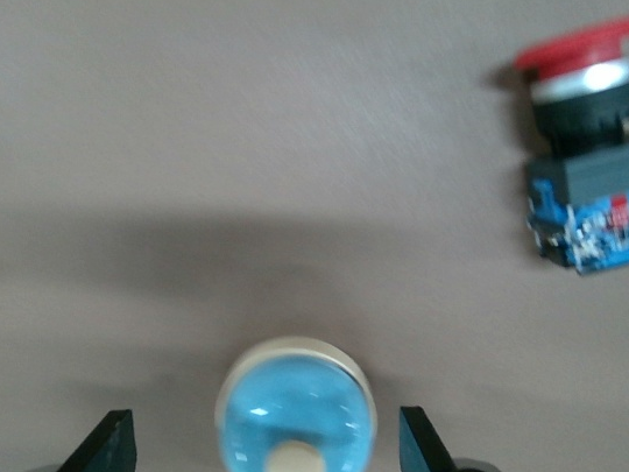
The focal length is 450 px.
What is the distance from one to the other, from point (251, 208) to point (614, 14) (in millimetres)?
150

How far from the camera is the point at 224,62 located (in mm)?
171

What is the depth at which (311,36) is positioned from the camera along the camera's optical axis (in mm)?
169

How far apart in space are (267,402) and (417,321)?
0.228 feet

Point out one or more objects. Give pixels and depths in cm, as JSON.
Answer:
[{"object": "light-blue domed bell", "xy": [294, 437], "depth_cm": 15.5}]

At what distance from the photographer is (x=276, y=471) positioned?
0.152m

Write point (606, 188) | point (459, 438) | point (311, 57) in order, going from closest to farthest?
point (606, 188) → point (311, 57) → point (459, 438)

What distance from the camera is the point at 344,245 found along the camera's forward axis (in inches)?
7.12

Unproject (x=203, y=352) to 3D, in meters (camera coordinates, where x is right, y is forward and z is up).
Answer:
(-0.047, 0.188, -0.050)

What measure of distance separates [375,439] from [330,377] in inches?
1.98

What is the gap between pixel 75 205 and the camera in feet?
0.585

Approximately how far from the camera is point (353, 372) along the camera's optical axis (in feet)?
0.587

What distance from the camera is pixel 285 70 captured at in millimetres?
171

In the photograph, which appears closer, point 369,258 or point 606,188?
point 606,188

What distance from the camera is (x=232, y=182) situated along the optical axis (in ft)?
0.581

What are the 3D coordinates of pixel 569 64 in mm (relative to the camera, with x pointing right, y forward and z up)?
(79, 144, 53)

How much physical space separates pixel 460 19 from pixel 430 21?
0.011m

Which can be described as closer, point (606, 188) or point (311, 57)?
point (606, 188)
